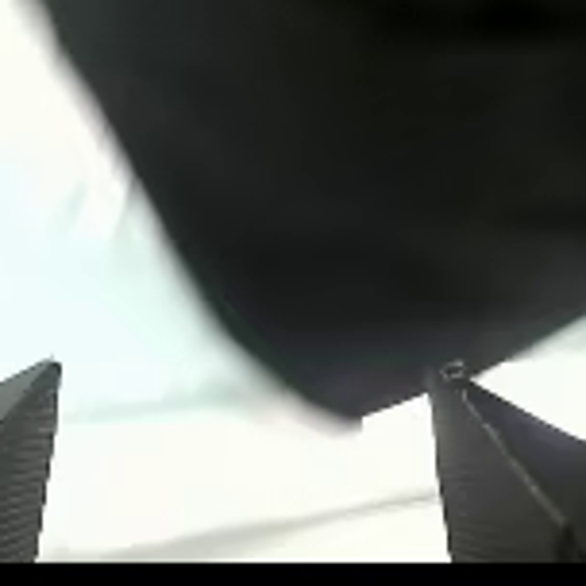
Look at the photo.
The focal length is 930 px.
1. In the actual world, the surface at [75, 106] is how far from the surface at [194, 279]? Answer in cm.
7.0cm
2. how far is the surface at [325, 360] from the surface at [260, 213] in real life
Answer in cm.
6.3cm
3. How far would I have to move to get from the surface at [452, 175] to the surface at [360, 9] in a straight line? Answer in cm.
6.9cm
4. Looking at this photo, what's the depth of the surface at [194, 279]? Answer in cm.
31.5cm
